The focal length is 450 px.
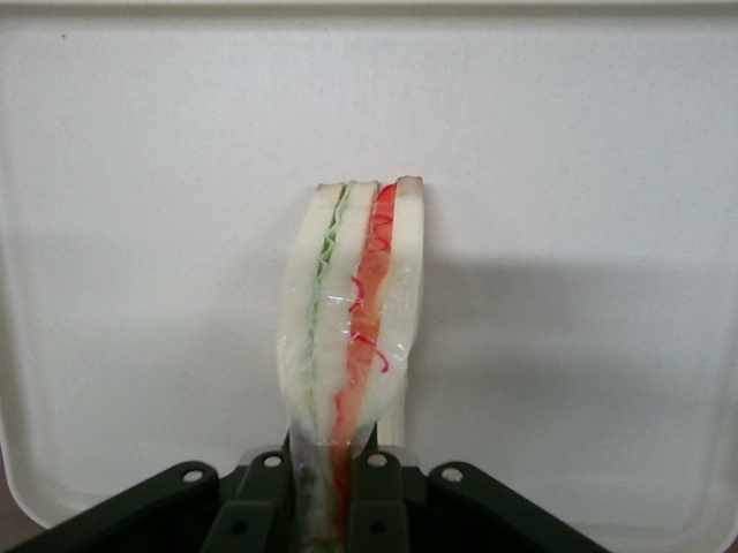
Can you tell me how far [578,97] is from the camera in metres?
0.193

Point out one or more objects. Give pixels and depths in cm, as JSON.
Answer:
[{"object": "sandwich", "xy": [352, 334], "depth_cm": 13.7}]

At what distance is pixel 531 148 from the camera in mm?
199

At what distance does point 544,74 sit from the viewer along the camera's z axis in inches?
7.55

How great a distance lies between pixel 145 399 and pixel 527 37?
0.838 ft

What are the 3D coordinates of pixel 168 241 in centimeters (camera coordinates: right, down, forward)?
(-10.0, -2.0, 21.8)

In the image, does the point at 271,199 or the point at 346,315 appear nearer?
the point at 346,315

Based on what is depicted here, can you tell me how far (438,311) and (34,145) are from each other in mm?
209

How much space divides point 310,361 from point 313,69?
0.134 meters

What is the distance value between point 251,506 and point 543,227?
170 mm

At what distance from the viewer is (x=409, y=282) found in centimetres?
14.9

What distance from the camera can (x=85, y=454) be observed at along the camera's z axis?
0.810 feet

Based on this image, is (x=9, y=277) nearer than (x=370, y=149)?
No

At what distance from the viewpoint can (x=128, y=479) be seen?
0.817 feet

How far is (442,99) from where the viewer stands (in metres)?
0.197

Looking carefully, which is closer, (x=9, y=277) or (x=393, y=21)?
(x=393, y=21)

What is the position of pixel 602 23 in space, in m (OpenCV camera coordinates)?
(0.097, -0.109, 0.186)

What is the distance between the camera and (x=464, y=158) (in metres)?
0.201
